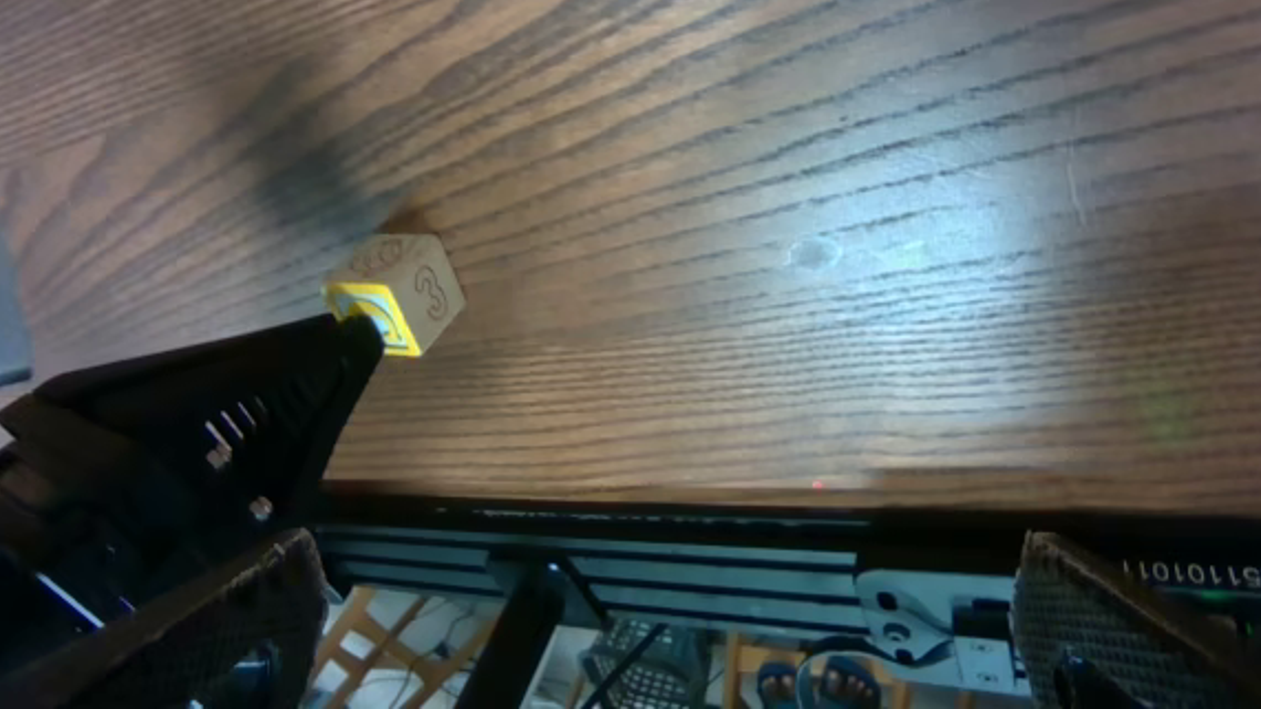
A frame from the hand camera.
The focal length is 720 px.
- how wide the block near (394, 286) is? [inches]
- Somewhere near 1.5 in.
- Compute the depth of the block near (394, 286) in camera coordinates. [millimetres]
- About 224 mm.
